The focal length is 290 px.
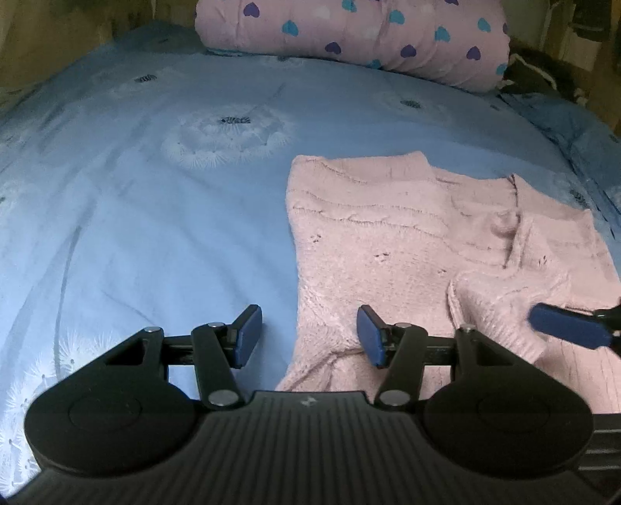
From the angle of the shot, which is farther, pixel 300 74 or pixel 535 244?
pixel 300 74

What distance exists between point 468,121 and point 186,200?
0.546 metres

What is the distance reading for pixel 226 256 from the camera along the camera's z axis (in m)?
0.210

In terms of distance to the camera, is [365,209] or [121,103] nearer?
[365,209]

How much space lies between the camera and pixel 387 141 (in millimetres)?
350

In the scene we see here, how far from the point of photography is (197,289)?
7.39 inches

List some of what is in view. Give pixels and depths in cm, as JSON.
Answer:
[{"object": "pink sweater", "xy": [380, 241], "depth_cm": 19.6}, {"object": "bed", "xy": [155, 218], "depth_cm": 23.0}]

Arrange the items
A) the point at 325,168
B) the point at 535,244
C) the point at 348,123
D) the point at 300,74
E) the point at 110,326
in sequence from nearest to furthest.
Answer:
the point at 110,326
the point at 535,244
the point at 325,168
the point at 348,123
the point at 300,74

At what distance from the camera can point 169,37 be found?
0.868 metres

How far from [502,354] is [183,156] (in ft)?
1.074

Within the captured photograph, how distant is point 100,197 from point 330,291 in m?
0.254

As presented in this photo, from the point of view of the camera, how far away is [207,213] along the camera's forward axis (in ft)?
0.780

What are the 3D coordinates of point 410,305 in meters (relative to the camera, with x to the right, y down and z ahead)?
(0.063, 0.038, 0.174)

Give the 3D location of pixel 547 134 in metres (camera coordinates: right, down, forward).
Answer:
(0.653, -0.304, 0.557)

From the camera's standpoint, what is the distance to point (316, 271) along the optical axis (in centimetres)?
18.2

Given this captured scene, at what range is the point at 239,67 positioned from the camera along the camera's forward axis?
0.562 metres

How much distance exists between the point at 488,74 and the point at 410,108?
360 millimetres

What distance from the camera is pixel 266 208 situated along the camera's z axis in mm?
247
